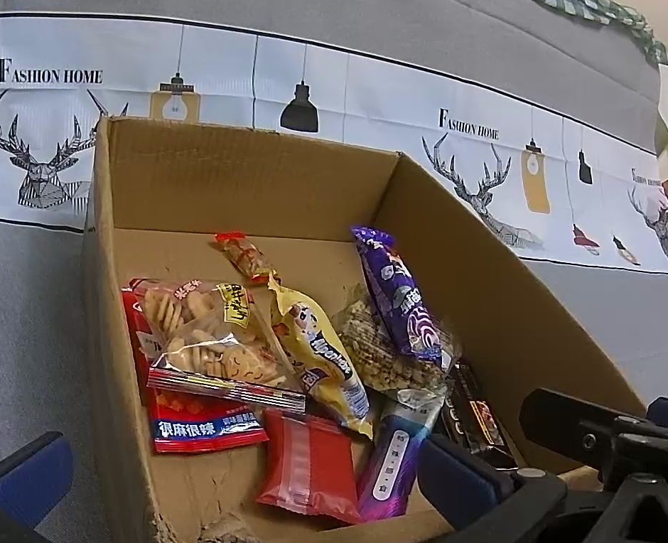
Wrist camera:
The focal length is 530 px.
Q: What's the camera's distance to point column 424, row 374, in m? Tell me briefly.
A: Point column 424, row 374 appears at a camera distance of 0.330 m.
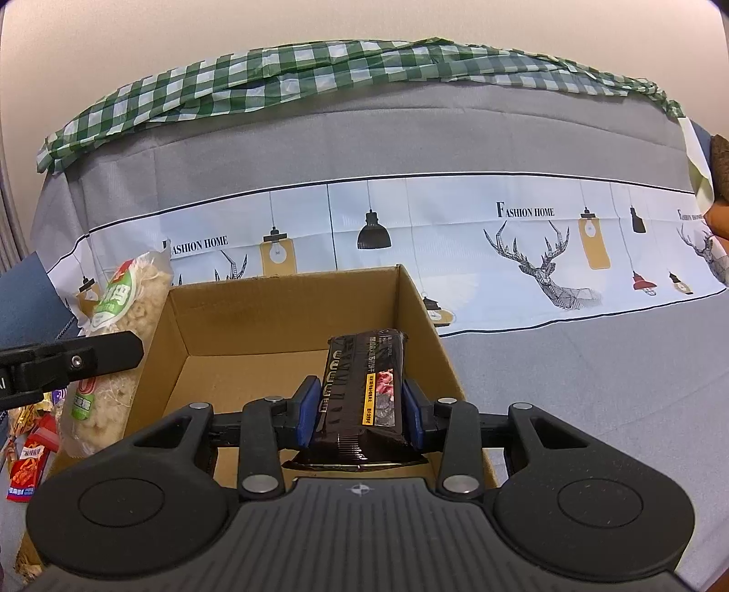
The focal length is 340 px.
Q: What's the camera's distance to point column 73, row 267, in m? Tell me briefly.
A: Point column 73, row 267 appears at a camera distance of 0.454 m.
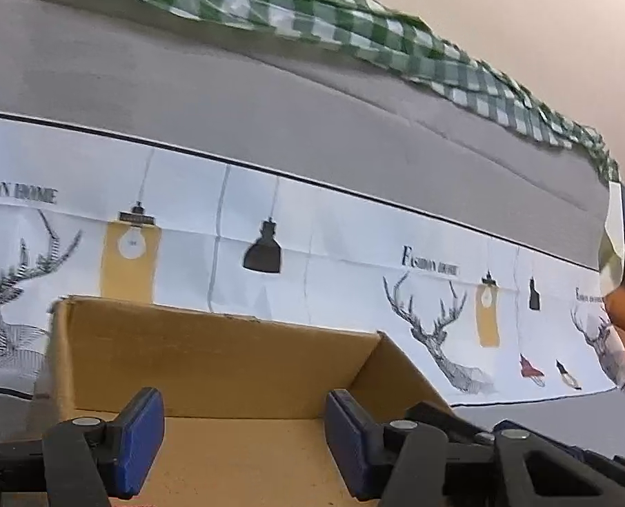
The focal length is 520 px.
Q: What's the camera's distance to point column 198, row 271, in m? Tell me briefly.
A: Point column 198, row 271 appears at a camera distance of 0.578 m.
